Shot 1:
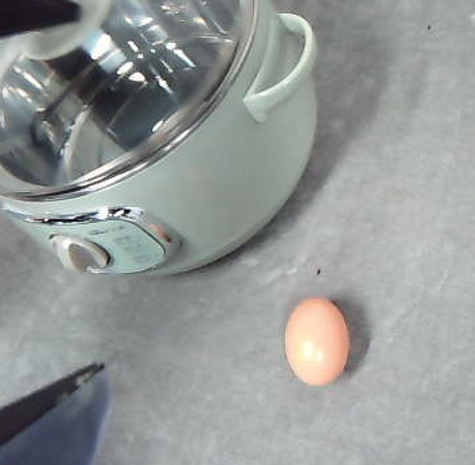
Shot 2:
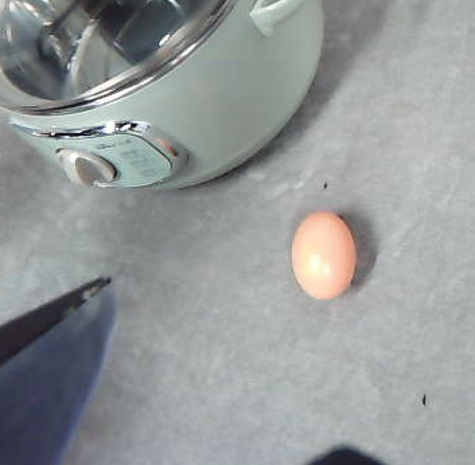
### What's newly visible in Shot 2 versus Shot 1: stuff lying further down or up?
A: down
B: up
A

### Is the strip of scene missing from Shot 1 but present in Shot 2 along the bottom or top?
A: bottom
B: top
A

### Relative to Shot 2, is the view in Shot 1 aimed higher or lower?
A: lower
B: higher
B

